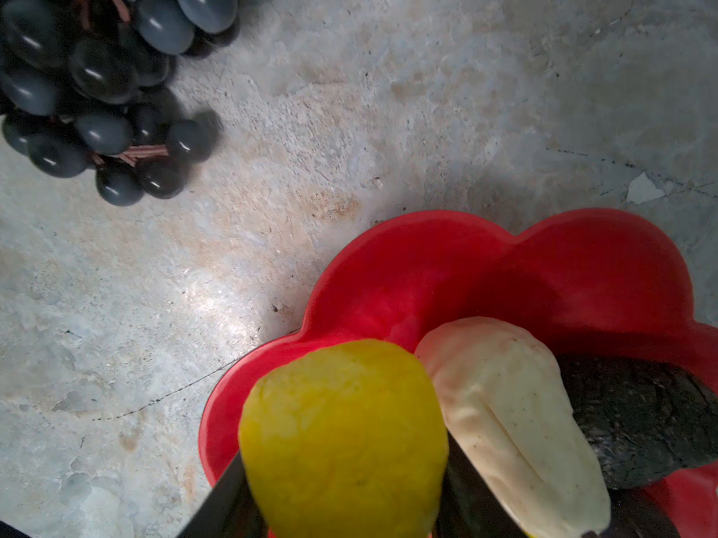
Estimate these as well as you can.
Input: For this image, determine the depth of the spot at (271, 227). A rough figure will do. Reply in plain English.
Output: 6 inches, roughly.
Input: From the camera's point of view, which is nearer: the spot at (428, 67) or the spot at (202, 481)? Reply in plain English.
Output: The spot at (428, 67).
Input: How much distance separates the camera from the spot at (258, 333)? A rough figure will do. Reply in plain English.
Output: Approximately 7 inches.
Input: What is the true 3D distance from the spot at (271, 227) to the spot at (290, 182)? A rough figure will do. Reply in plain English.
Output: Just about 1 inch.
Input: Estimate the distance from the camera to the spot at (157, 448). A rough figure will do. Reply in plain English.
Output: That's 7 inches.
